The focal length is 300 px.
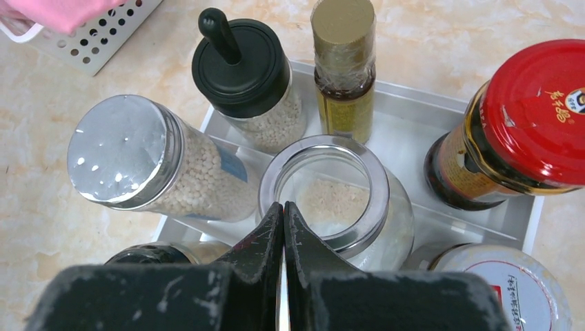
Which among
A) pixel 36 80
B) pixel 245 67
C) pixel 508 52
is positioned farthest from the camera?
pixel 36 80

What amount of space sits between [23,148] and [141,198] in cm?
33.1

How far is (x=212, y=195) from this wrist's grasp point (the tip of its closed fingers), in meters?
0.07

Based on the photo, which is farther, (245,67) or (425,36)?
(425,36)

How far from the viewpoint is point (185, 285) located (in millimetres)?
33

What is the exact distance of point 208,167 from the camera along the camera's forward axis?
18.4cm

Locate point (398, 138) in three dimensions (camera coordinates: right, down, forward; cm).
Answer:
(9.6, -2.6, 27.1)

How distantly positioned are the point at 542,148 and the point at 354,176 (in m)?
0.08

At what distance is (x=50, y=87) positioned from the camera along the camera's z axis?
368mm

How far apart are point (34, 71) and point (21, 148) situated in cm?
10.4

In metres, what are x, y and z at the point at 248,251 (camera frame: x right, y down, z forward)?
(-0.013, 0.024, 0.086)

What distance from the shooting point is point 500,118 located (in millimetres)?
127

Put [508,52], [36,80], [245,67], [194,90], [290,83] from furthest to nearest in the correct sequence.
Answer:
1. [36,80]
2. [194,90]
3. [508,52]
4. [290,83]
5. [245,67]

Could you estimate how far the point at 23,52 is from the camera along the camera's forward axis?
39.1cm

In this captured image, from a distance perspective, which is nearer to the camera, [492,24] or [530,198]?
[530,198]

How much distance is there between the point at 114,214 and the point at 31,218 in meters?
0.11

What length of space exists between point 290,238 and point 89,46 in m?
0.36

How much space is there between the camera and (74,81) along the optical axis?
363mm

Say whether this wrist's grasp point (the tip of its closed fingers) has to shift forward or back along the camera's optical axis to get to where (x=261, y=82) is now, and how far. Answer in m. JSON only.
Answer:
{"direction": "forward", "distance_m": 0.037}

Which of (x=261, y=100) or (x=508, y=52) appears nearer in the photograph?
(x=261, y=100)

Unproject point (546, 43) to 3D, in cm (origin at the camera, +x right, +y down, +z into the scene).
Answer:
(11.3, -5.6, 13.2)

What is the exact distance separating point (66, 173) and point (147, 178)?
10.76 inches

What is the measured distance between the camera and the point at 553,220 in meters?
0.23

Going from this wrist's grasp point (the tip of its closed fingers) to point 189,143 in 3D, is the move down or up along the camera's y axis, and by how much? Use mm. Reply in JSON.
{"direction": "up", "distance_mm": 34}

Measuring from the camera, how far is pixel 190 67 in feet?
1.10

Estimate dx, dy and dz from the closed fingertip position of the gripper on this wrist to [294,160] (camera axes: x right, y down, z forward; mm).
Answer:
(5, -24, 13)

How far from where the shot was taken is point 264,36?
0.631 feet
